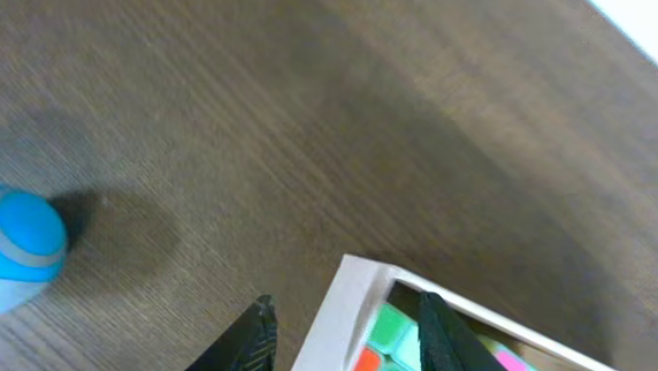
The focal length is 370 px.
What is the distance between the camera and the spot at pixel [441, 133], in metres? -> 0.238 m.
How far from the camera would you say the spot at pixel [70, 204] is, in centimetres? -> 21.0 cm.
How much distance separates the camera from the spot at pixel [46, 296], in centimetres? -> 20.2 cm.
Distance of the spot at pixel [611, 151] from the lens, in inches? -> 9.8 in.
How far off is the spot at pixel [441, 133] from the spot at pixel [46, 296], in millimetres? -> 244 mm.
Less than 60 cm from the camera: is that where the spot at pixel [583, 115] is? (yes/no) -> Yes.
